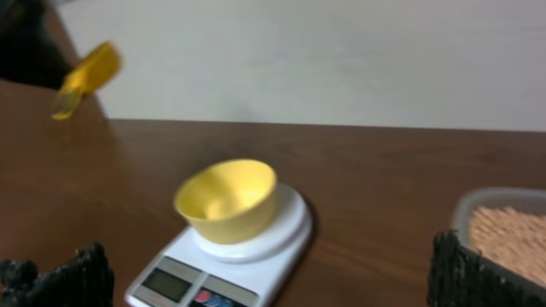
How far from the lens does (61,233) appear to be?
50.7 cm

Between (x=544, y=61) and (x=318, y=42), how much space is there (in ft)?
1.109

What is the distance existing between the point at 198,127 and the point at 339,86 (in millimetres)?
365

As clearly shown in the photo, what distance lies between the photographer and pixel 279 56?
646mm

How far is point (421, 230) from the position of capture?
35.2 cm

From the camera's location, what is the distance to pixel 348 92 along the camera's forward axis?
619mm

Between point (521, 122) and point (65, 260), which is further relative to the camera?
point (521, 122)

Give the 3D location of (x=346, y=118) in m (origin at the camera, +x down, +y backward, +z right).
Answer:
(-0.070, -0.648, 0.147)

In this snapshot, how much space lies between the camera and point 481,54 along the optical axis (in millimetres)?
496

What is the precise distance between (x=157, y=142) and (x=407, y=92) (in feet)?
1.845

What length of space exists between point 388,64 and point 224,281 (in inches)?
17.70

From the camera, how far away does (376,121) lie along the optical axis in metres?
0.623

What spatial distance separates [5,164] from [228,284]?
823 mm

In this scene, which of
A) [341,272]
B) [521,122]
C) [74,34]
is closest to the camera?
[341,272]

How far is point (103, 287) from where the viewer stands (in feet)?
0.297

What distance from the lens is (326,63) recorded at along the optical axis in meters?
0.610

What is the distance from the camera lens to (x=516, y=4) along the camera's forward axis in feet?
1.474

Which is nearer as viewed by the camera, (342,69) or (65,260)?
(65,260)

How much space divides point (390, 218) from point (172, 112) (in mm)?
670

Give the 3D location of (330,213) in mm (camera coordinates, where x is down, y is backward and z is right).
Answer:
(76, -410, 73)

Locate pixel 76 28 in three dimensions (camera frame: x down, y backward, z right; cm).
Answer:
(-35.2, -88.0, -55.1)

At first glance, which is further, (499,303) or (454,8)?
(454,8)

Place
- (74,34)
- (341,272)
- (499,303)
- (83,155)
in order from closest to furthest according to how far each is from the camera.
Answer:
1. (499,303)
2. (341,272)
3. (83,155)
4. (74,34)
